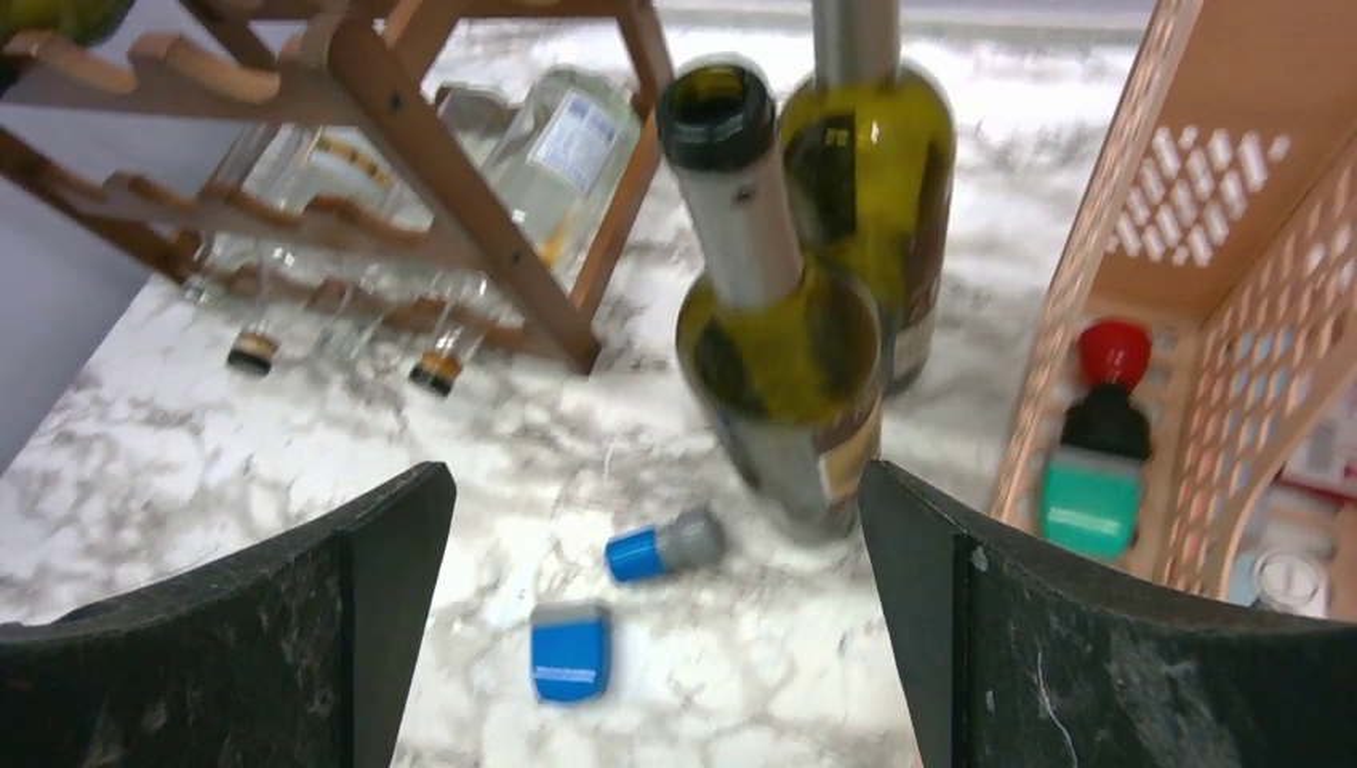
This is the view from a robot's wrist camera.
### Relative position in the image: is the wine rack at (341,79) right or left of the small blue plastic cap at (572,624)?
left

### Going by the image alone, is the wine bottle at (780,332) on the right or the left of the small blue plastic cap at (572,624)?
right

### To get to the wine rack at (341,79), does the wine bottle need to travel up or down in the frame?
up

